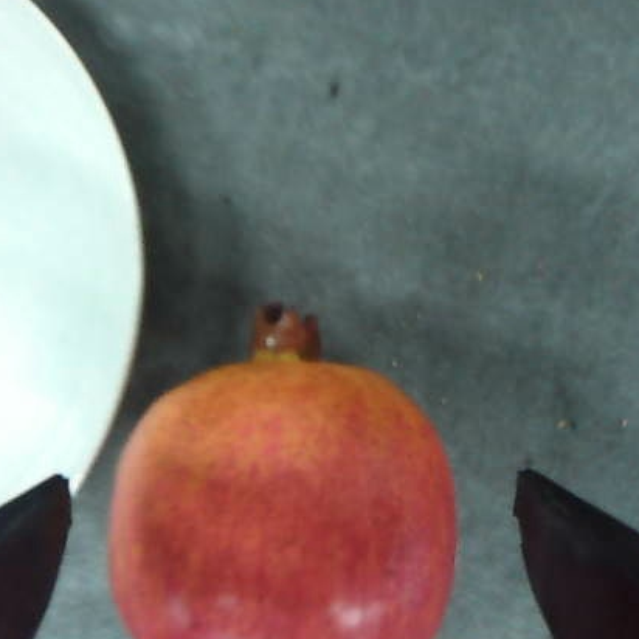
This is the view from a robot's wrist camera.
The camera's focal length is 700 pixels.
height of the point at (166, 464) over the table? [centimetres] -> approximately 6.5 centimeters
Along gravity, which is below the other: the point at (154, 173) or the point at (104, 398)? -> the point at (154, 173)
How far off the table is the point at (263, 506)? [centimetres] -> approximately 7.2 centimeters
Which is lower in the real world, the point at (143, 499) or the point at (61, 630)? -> the point at (61, 630)
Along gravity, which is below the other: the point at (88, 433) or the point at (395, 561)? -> the point at (88, 433)
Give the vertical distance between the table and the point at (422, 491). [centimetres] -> approximately 5.8 centimeters
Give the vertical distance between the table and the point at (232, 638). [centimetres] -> approximately 7.4 centimeters
